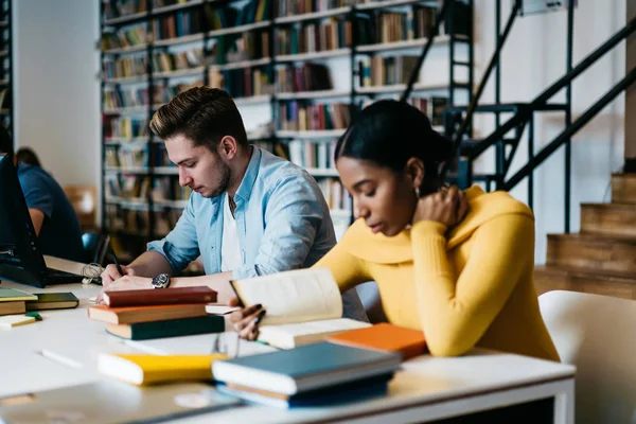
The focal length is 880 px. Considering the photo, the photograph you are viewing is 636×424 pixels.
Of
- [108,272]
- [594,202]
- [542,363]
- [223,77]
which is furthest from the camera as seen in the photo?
[223,77]

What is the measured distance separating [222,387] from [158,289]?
1.73 ft

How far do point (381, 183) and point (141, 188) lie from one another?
23.5 ft

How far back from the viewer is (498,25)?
16.9 feet

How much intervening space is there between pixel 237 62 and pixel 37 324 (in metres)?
5.40

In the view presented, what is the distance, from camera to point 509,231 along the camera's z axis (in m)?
1.50

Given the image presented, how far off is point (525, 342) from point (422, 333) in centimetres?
22

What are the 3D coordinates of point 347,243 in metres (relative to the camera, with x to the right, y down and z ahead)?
(0.06, 0.06, 1.81)

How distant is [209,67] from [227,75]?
0.32 metres

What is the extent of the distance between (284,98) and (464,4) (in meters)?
1.76

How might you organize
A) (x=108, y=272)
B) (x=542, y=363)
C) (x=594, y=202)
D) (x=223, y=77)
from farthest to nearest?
1. (x=223, y=77)
2. (x=594, y=202)
3. (x=108, y=272)
4. (x=542, y=363)

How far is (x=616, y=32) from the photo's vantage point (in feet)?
16.0

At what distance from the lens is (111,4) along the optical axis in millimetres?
8727

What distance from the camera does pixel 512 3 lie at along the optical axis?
17.7 ft

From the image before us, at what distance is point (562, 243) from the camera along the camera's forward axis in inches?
179

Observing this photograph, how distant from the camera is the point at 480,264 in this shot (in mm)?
1475

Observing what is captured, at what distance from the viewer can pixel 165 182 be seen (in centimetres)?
807

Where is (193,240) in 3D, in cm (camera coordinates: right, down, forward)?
(-39, 9, 272)

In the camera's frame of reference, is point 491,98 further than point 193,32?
No

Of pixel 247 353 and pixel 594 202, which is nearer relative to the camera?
pixel 247 353

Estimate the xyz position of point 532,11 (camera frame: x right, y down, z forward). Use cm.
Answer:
(121, -114, 496)

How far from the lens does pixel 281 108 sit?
6750mm

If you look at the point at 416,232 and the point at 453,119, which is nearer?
the point at 416,232
